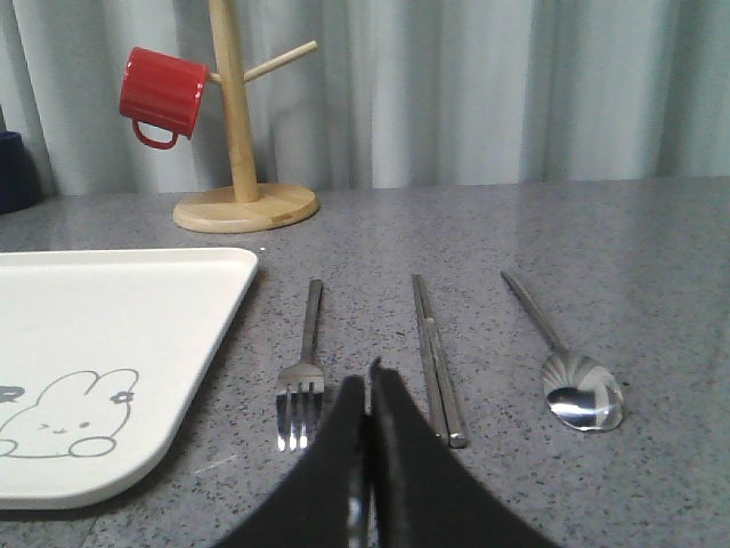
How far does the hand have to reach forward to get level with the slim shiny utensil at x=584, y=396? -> 133 millimeters
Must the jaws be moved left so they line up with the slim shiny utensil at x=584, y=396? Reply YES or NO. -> NO
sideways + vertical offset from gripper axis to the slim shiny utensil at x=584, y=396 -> right 103 millimeters and down 85 millimeters
